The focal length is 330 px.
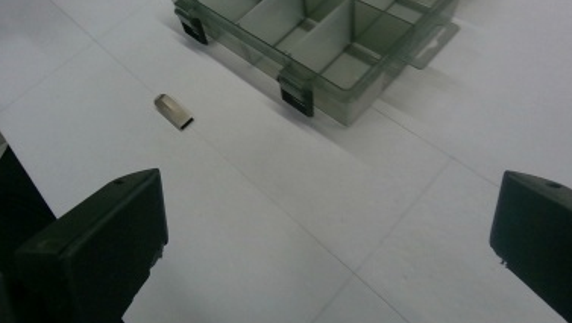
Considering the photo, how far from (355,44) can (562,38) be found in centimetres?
14.1

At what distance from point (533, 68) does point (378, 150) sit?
0.121 meters

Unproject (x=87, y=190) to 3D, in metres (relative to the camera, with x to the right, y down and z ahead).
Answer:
(-0.139, 0.020, 0.234)

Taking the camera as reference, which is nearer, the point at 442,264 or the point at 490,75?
the point at 442,264

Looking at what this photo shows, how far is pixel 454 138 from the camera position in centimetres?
20.3

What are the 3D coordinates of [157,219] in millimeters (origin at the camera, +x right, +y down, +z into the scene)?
(-33, 15, 86)

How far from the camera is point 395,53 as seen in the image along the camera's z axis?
7.46 inches

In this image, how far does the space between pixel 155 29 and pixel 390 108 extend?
220 mm

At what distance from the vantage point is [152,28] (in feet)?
0.986

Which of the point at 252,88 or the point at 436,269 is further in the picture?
the point at 252,88

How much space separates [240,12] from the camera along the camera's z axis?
11.05 inches

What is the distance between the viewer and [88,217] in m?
0.067

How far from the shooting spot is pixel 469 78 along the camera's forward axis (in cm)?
22.0

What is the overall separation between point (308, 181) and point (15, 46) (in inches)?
12.59

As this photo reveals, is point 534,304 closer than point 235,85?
Yes

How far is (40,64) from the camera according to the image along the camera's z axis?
305 mm

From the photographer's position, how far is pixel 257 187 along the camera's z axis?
21.3 cm
